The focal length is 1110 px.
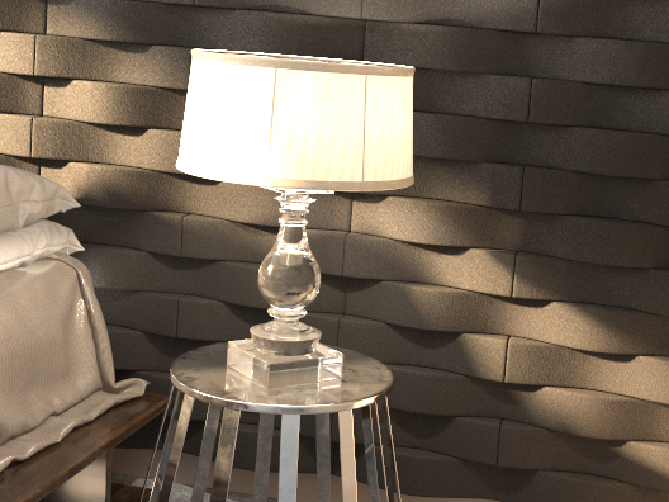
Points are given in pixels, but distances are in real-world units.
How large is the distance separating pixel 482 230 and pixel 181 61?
2.65 ft

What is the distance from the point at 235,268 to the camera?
8.82 feet

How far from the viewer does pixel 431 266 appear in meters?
2.59

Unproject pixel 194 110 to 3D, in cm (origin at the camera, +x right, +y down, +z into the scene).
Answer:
(-26, -26, 208)

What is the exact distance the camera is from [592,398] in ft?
8.20

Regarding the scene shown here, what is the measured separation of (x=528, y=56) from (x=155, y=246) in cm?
100

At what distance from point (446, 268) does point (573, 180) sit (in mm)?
359

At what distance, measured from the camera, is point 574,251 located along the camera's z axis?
8.09 ft

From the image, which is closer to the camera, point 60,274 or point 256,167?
point 256,167

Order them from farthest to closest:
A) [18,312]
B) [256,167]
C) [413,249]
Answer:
1. [413,249]
2. [18,312]
3. [256,167]

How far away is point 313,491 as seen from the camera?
9.26ft

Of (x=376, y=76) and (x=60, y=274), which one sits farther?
(x=60, y=274)

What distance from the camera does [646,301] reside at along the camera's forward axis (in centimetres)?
245

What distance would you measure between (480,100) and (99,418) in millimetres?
1113

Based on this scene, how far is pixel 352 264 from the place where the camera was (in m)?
2.60

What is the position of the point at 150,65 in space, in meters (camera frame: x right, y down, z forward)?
(-0.44, -0.44, 2.68)

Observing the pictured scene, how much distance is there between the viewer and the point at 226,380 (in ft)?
7.24

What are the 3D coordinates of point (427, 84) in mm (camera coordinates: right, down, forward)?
(213, -381, 2520)

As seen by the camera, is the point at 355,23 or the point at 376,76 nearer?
the point at 376,76

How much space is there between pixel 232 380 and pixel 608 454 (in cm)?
92

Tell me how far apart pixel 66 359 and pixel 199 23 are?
2.72 feet

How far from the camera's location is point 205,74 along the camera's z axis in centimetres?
205

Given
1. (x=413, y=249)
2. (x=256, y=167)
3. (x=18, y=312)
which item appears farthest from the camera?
(x=413, y=249)
